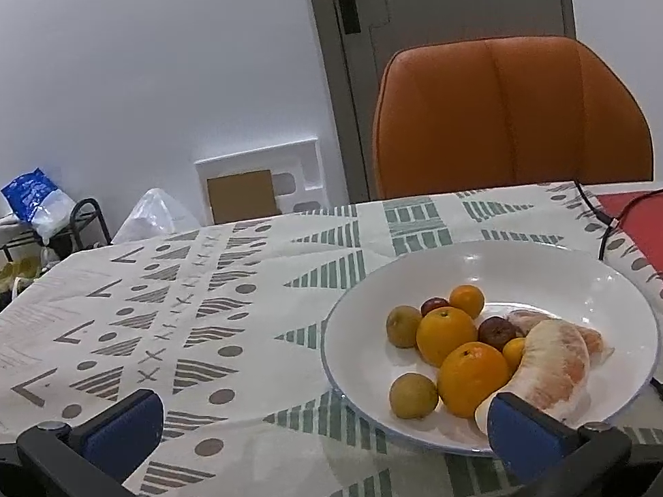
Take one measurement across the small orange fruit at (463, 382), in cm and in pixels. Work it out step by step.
Real size: about 4.0 cm
Edges: (444, 403), (496, 350)
Size in the image = sqrt((496 - 444)^2 + (403 - 350)^2) = 74 px
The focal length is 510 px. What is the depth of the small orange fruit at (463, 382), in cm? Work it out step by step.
Depth = focal length * real size / size in the image = 510 * 4.0 / 74 = 27.6 cm
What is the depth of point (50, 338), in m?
0.450
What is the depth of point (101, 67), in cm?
166.3
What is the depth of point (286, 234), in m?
0.548
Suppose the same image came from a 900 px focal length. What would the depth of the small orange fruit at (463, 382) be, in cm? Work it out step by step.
Depth = focal length * real size / size in the image = 900 * 4.0 / 74 = 48.6 cm
